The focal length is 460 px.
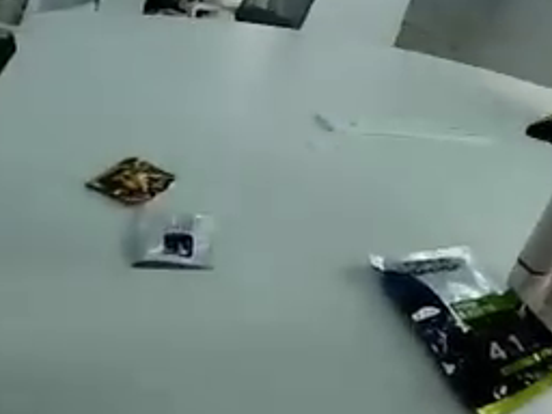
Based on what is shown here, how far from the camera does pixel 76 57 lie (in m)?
0.639

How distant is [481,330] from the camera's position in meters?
0.297

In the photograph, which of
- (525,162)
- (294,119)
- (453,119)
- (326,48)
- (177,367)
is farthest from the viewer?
(326,48)

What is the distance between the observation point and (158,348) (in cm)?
25.0

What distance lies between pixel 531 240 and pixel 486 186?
8.37 inches

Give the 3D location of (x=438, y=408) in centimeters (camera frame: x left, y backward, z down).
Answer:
(-9.2, -23.9, 12.1)

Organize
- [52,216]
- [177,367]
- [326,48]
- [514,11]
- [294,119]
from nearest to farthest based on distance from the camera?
[177,367] → [52,216] → [294,119] → [326,48] → [514,11]

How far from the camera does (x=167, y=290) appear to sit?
0.956ft

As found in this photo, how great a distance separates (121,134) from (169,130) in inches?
2.10

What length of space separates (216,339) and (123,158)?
22.7 centimetres

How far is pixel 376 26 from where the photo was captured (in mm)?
2871

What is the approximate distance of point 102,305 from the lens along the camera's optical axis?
0.268 m

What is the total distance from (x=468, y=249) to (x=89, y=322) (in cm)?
32.4

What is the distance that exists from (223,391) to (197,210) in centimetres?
17.1

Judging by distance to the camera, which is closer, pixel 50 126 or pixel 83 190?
pixel 83 190

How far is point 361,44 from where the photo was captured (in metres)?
1.107

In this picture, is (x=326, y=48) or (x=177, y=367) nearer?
(x=177, y=367)

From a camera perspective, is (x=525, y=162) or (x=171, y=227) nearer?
(x=171, y=227)

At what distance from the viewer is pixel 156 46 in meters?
0.750

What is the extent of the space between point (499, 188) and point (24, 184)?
52.9 centimetres

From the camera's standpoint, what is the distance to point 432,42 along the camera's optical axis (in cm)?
335.9

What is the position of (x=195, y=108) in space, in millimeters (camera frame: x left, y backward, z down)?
(102, -544, -118)

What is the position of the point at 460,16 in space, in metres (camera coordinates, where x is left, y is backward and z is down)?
(-1.360, -3.098, -1.508)
